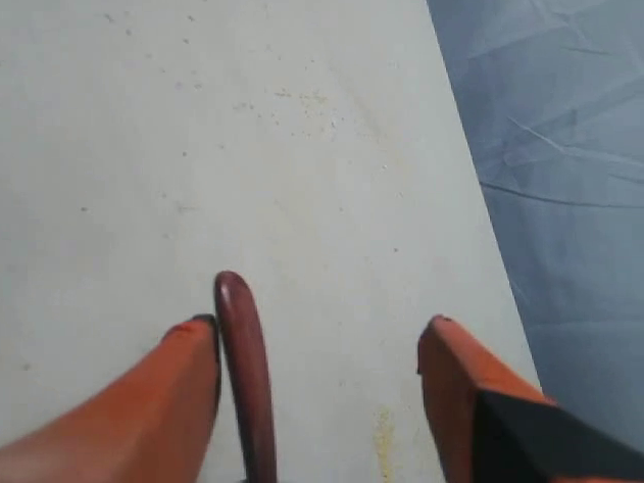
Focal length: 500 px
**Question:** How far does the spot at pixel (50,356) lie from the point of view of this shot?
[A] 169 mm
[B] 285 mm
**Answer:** A

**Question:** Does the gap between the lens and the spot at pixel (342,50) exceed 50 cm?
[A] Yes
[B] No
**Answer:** B

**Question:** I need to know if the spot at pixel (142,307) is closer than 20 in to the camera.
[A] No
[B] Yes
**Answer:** B

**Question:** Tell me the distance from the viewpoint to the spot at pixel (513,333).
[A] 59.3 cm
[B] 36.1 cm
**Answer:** A

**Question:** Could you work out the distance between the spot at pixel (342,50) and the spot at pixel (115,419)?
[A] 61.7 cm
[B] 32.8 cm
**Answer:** B

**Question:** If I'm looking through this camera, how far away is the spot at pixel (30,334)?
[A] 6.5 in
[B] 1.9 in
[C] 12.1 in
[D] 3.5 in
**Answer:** A

